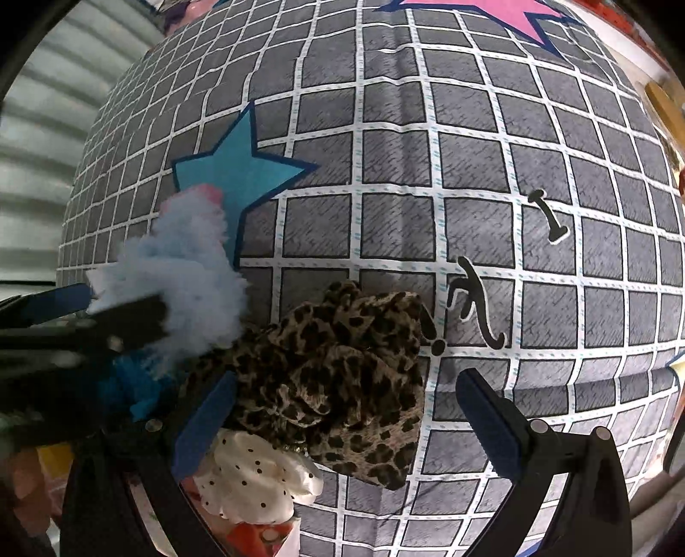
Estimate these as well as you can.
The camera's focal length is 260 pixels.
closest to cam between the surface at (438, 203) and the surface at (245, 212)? the surface at (438, 203)
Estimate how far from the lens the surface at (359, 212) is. approx. 122mm
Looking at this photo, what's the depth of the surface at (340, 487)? approx. 122mm
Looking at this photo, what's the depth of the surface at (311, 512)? approx. 127mm
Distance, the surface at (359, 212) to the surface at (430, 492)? approx. 155mm
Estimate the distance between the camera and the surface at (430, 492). approx. 110mm
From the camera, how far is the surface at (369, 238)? approx. 121mm
